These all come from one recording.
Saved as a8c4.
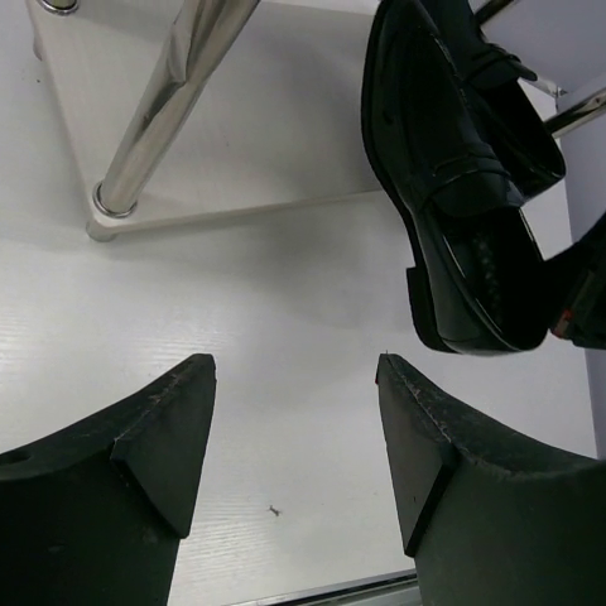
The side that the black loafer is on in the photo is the right.
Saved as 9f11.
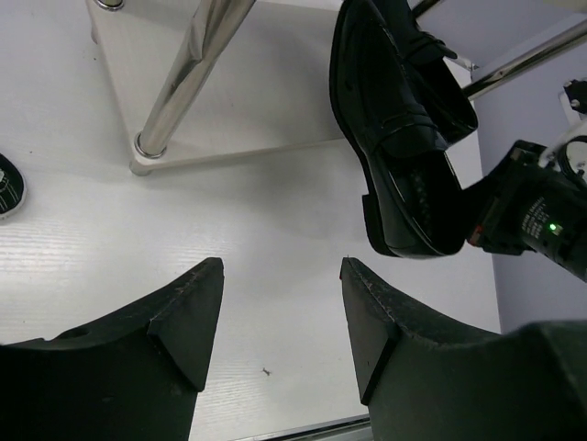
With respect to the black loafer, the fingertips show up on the left side of the frame.
